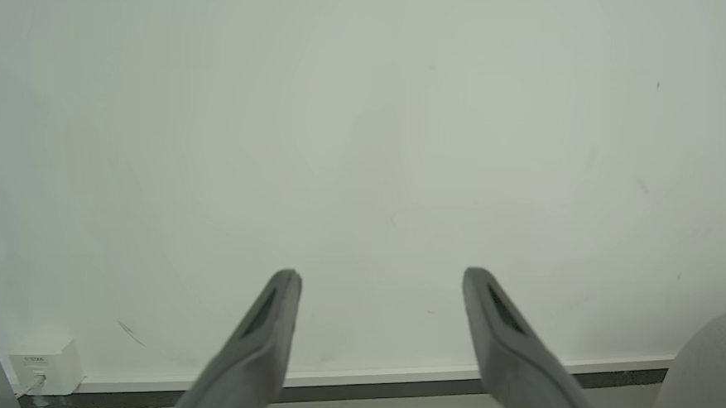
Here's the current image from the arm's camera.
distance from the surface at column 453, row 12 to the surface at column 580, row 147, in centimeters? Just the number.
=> 29.5
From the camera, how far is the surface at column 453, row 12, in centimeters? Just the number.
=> 59.2
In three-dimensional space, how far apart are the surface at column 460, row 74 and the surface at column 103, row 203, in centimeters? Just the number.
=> 58.6
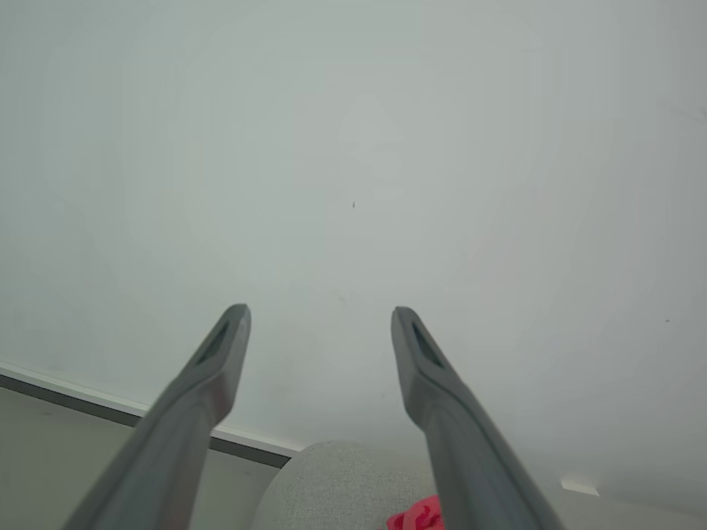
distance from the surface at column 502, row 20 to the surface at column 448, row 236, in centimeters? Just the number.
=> 28.1
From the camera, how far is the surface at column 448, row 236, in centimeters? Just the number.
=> 57.1
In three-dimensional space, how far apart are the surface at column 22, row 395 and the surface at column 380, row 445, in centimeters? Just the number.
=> 81.5
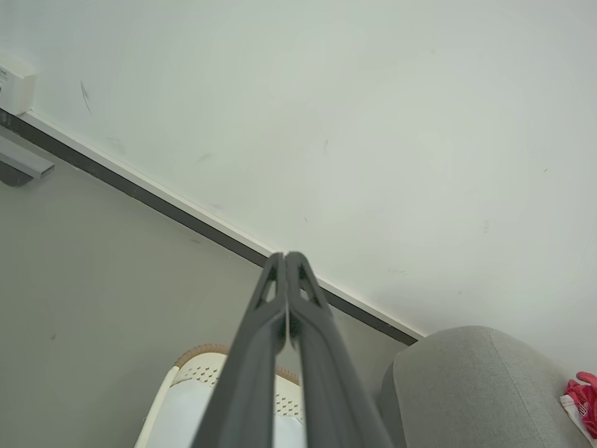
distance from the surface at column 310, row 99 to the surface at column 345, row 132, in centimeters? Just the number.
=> 9.8
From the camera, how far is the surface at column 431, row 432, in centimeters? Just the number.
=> 53.7
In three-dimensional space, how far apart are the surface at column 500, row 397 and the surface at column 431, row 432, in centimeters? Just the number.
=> 13.5
